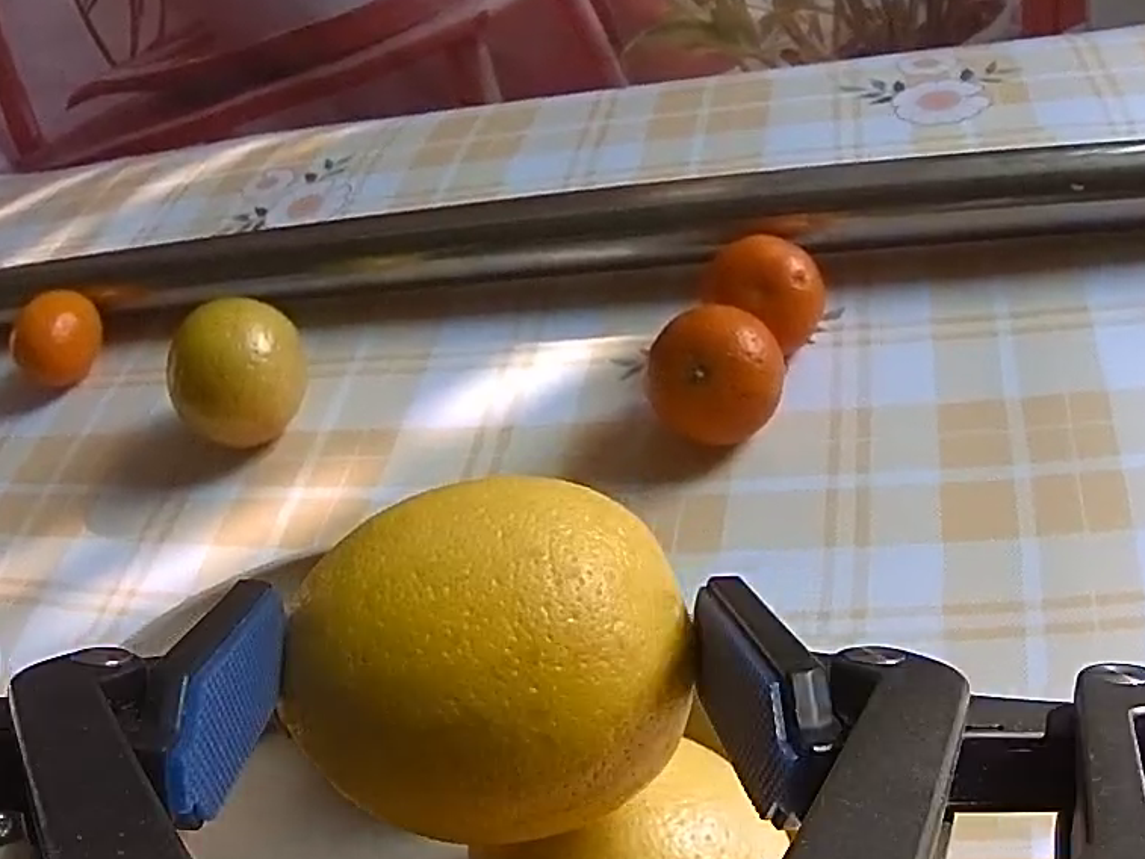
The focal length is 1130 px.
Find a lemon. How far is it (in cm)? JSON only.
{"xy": [486, 670], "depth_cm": 12.3}
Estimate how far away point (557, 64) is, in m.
0.81
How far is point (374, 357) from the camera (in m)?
0.39
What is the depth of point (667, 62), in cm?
85.4
